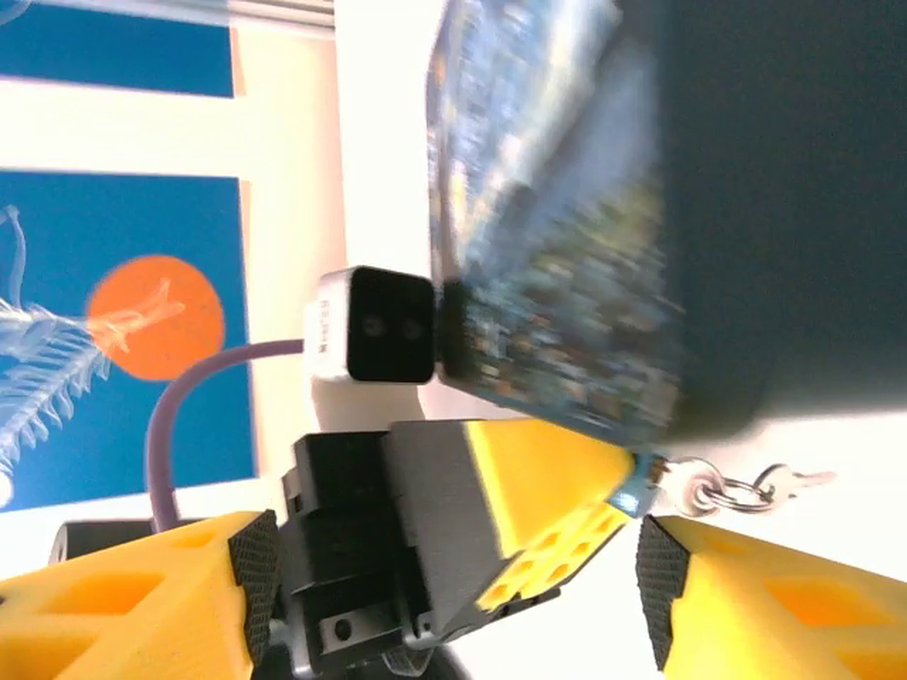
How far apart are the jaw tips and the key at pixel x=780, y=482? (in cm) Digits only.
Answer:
12.5
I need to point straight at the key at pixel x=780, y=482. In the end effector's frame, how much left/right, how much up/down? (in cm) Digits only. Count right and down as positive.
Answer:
(9.9, 4.2)
